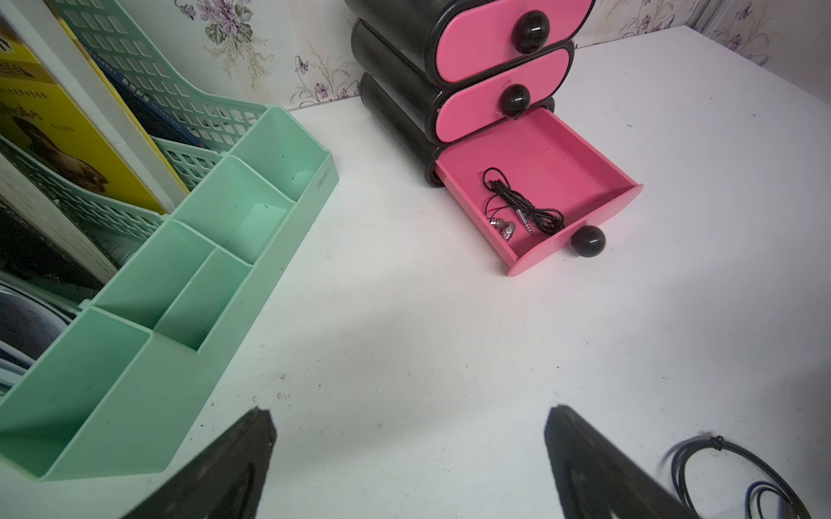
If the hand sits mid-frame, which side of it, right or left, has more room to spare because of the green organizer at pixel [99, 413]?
right
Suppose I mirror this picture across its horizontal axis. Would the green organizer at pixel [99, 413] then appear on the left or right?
left
